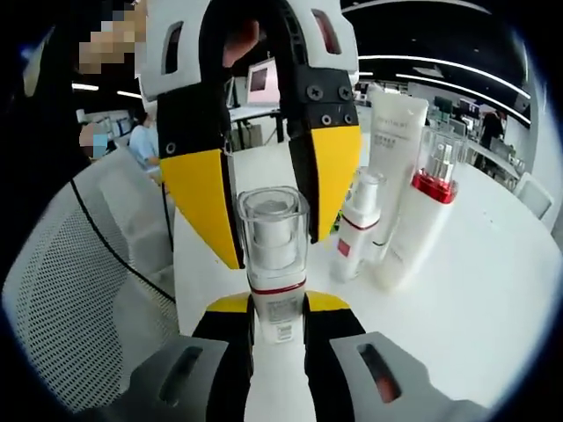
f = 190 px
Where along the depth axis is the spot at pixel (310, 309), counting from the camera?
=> 8.1 centimetres or so.
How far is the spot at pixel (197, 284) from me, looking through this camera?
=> About 19.8 centimetres from the camera.
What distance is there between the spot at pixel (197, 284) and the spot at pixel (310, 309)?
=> Approximately 16.7 centimetres.
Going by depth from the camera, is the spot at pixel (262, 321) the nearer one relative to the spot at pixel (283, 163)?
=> Yes.
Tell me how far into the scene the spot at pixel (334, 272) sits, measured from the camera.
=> Maybe 20.2 centimetres.
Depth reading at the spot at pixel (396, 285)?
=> I'd estimate 15.7 centimetres.
